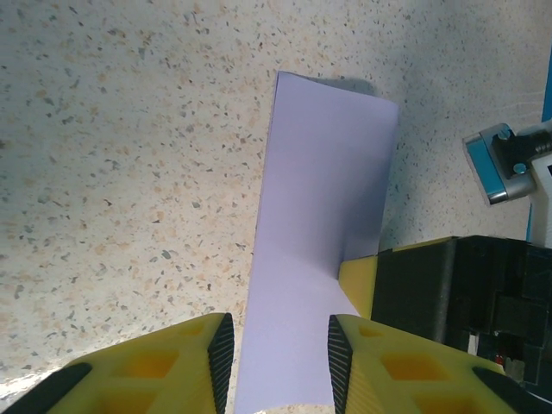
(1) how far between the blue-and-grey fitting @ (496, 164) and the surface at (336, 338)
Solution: 150 mm
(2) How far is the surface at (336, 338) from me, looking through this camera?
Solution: 83 mm
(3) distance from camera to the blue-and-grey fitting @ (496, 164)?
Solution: 177 mm
